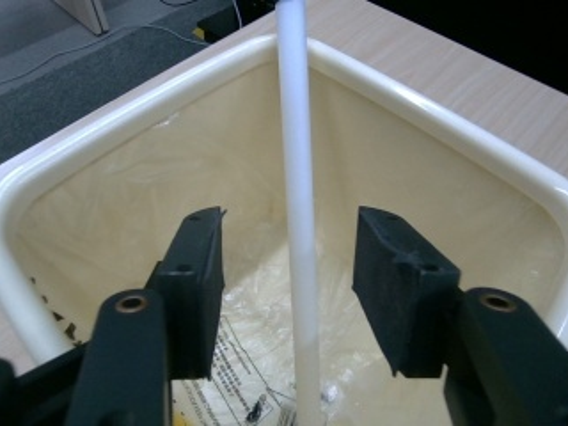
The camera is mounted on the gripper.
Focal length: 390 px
**Depth of the spot at [565, 378] from the viewer?
A: 5 cm
B: 11 cm**
A

**Now determine: the spot at [187, 125] or the spot at [36, 89], which is farther from the camera?
A: the spot at [36, 89]
B: the spot at [187, 125]**
A

**Compare the depth of the spot at [137, 38] and the spot at [215, 382]; which is closer to the camera?
A: the spot at [137, 38]
B: the spot at [215, 382]**
B

**Measure how far the spot at [187, 125] and the spot at [565, 378] are from each other.
A: 35 cm
B: 23 cm
C: 10 cm
D: 15 cm**
D

**Which is more close to camera, the spot at [13, 274] or the spot at [416, 192]?
A: the spot at [416, 192]
B: the spot at [13, 274]**
B

**What is the direct line distance between the spot at [36, 89] and the spot at [137, 38]?
A: 43 cm
B: 10 cm
C: 5 cm
D: 21 cm**
A

**What's the length of the vector from the spot at [215, 382] to the spot at [416, 192]?
A: 16 cm
B: 28 cm**
A

